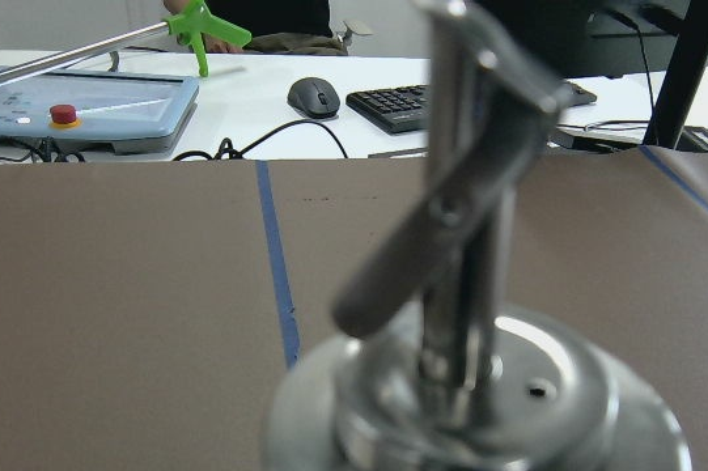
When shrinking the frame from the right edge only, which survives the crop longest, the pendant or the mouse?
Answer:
the pendant
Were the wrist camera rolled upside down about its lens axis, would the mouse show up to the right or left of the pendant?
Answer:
left
